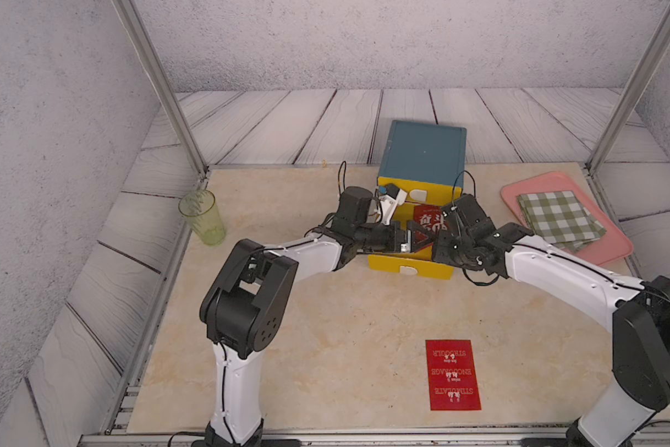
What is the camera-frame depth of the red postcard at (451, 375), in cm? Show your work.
Physical size ≈ 10.3 cm
Edge pixels: (426, 377), (476, 373)
Size in pixels = √((476 - 426)² + (377 - 373)²) = 50 px
Focal length ≈ 420 px
Distance from the camera = focal length × physical size / size in pixels = 420 × 10.3 / 50 = 86.5 cm
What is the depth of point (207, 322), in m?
0.545
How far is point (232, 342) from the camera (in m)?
0.542
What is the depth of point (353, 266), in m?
1.017
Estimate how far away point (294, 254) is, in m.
0.612
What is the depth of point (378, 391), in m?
0.835
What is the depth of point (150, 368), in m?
0.869
